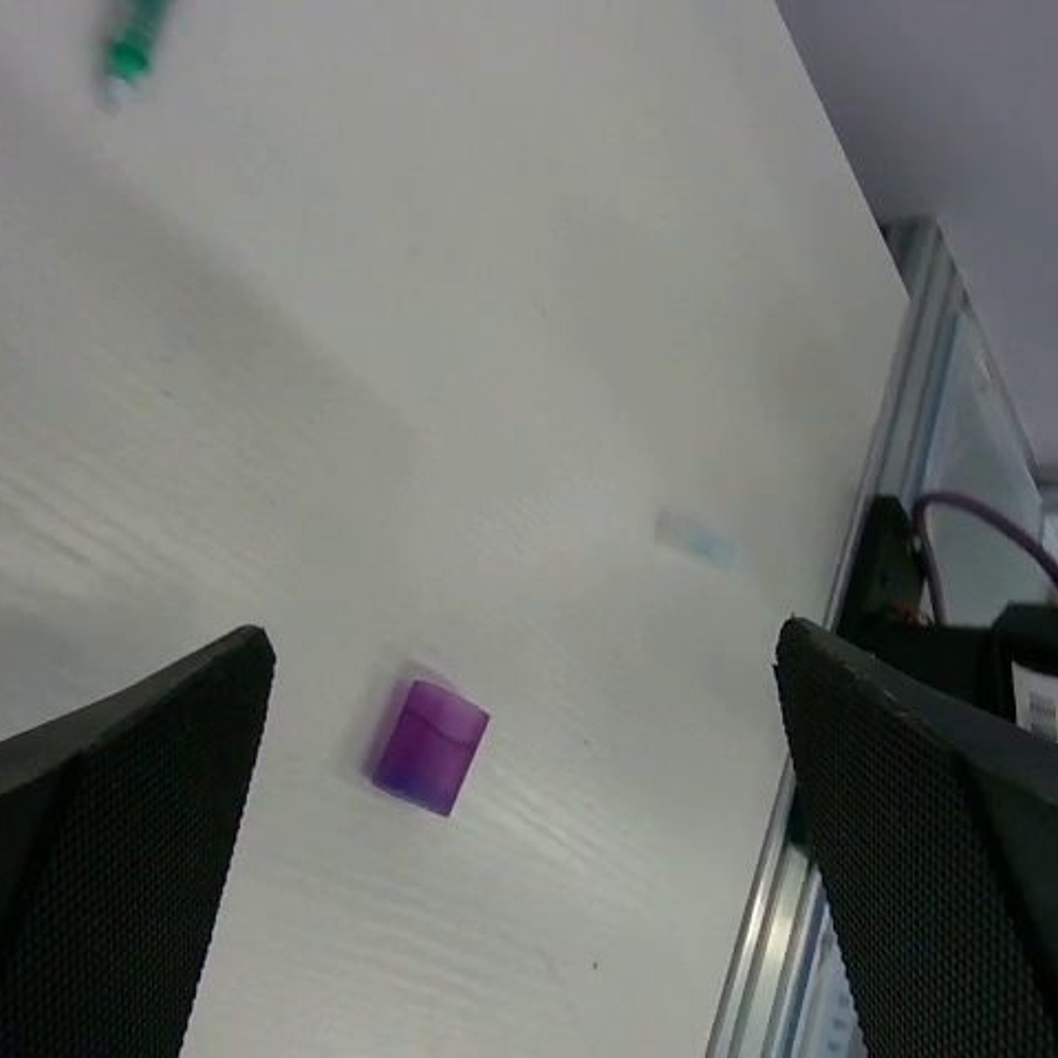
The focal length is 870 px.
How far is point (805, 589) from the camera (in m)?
0.418
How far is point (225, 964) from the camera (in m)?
0.202
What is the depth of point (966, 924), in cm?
8.5
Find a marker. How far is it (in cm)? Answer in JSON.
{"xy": [128, 49], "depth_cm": 18.2}
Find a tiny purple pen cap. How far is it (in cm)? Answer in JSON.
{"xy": [437, 732], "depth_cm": 23.5}
